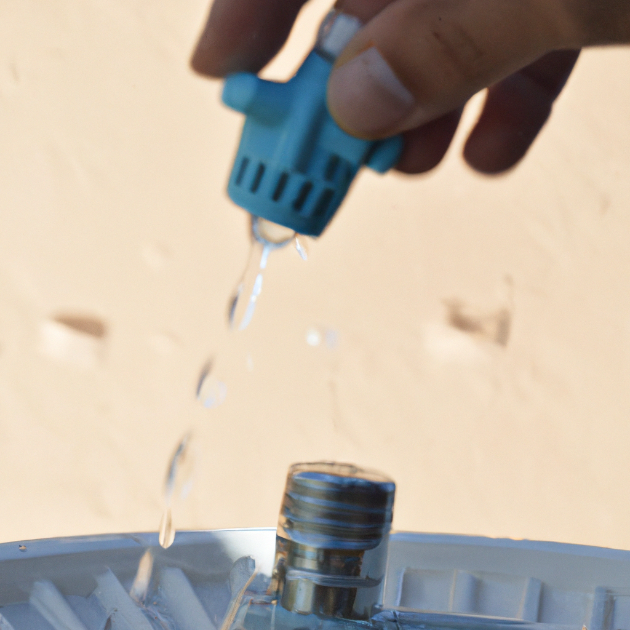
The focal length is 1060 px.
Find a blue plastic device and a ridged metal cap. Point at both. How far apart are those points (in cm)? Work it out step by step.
Blue plastic device: pixel (298, 143), depth ≈ 24.2 cm
Ridged metal cap: pixel (336, 506), depth ≈ 21.9 cm
Gap across the image ≈ 7.9 cm
Depth gap = 24.2 - 21.9 = 2.3 cm
Total distance = √(gap across the image² + depth gap²) = √(7.9² + 2.3²) = 8.2 cm
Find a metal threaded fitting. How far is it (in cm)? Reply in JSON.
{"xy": [333, 540], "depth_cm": 22.0}
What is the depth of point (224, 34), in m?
0.286
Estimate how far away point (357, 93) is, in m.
0.237
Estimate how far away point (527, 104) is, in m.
0.333
